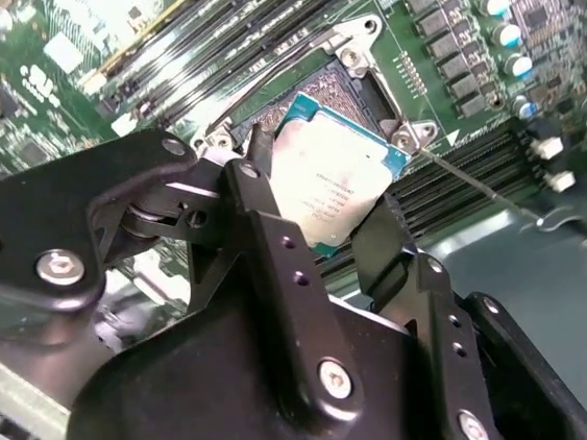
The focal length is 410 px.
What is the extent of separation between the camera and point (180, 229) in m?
0.11

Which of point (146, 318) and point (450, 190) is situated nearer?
point (450, 190)

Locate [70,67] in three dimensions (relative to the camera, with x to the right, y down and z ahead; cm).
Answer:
(-10.0, -6.9, 18.2)

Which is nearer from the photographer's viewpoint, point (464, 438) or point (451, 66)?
point (464, 438)

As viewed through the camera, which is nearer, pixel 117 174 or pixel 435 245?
pixel 117 174

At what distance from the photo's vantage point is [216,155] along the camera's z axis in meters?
0.13

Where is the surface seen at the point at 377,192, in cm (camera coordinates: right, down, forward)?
(3.1, -1.0, 15.3)

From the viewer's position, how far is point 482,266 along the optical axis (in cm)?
20.8

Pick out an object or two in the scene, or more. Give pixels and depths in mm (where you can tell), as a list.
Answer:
- thin wire lever [479, 186]
- cpu [327, 181]: 150 mm

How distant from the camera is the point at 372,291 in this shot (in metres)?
0.14

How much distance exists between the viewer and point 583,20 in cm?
16.9

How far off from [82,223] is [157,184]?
2.8 cm

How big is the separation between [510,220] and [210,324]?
0.20 metres

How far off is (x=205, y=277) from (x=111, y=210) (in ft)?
0.10

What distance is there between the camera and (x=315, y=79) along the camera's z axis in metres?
0.18

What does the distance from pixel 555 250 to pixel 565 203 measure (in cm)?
2.8

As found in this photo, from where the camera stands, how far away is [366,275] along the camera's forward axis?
0.472ft

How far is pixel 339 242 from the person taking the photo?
167mm
